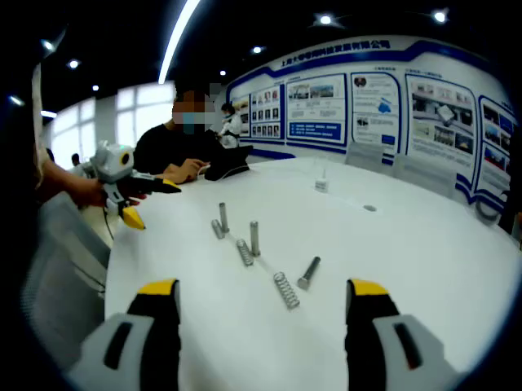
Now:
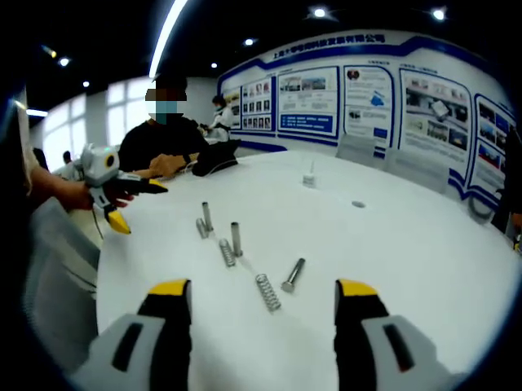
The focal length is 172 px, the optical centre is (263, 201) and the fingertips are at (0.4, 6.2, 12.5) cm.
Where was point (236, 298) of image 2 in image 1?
[253, 296]
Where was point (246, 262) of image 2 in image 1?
[263, 261]
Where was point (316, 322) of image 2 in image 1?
[327, 321]
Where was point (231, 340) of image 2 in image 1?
[247, 339]
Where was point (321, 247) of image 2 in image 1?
[334, 247]
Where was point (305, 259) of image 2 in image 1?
[319, 258]
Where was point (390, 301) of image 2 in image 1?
[399, 300]
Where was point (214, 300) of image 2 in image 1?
[231, 298]
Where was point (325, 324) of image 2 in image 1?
[335, 323]
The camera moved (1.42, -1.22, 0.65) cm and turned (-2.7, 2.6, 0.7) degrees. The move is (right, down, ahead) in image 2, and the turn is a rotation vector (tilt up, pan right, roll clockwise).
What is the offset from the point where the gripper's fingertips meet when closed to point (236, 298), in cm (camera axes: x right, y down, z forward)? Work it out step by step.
Match in image 1: (253, 296)
Lens distortion: too large to triangulate
Depth by eye ≈ 18.5 cm
Right of the camera ≈ -3.4 cm
Down from the camera ≈ 11.9 cm
From the fingertips = (right, down, depth) - fingertips = (-3.4, 11.9, 18.5) - (0.4, 6.2, 12.5) = (-3.8, 5.7, 6.0) cm
Between the fingers? no
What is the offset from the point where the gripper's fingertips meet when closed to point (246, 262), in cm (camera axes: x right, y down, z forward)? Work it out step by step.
Match in image 1: (263, 261)
Lens distortion: small
With the camera's turn undone = (263, 261) rotated by (2.7, -2.6, -0.7) degrees = (256, 252)
Parallax in x = 256 - 246 = 10 px
Pixels from centre = 256 - 263 = -7 px
Depth = (focal length * move right - pixels from centre * move ahead) / parallax = (172 * 1.42 - (-7) * 0.65) / 10 = (244.24 - (-4.55)) / 10 = 248.79 / 10 = 24.9 cm
Right of the camera ≈ -2.6 cm
Down from the camera ≈ 9.3 cm
From the fingertips = (right, down, depth) - fingertips = (-2.6, 9.3, 24.9) - (0.4, 6.2, 12.5) = (-3.0, 3.1, 12.4) cm
Between the fingers? no
